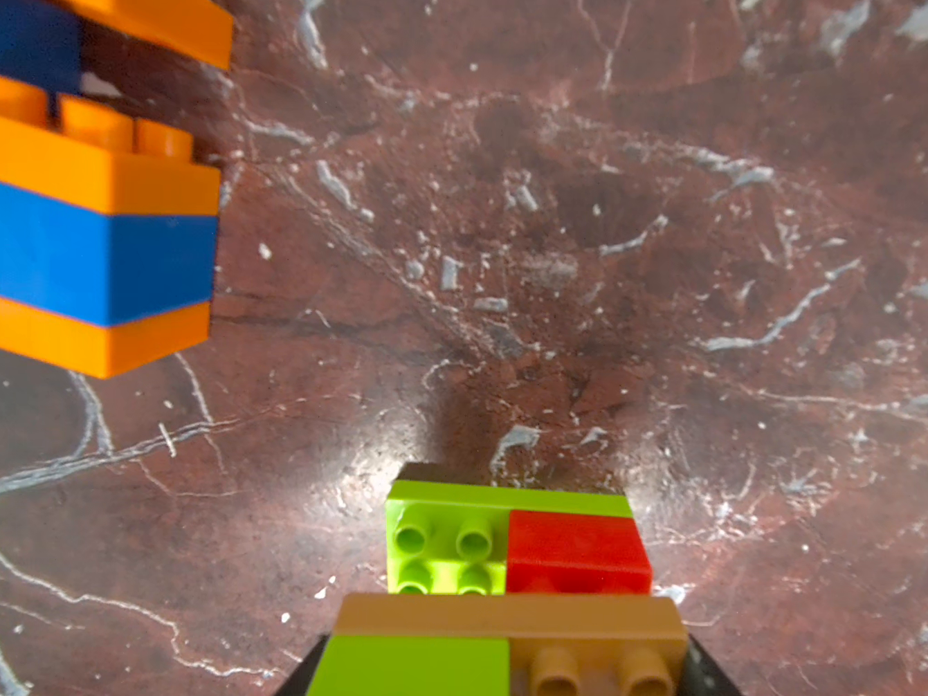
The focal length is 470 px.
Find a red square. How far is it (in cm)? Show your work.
Position in the image: (571, 555)
Opposite edges: (509, 551), (646, 552)
Apparent size = √((646 - 509)² + (552 - 551)²) = 137 px
Actual size ≈ 3.2 cm
Depth = focal length · actual size / apparent size = 470 · 3.2 / 137 = 11.0 cm
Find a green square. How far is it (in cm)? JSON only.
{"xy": [447, 523], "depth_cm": 11.9}
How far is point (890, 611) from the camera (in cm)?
13.4
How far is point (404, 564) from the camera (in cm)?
12.3
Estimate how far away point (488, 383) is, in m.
0.119
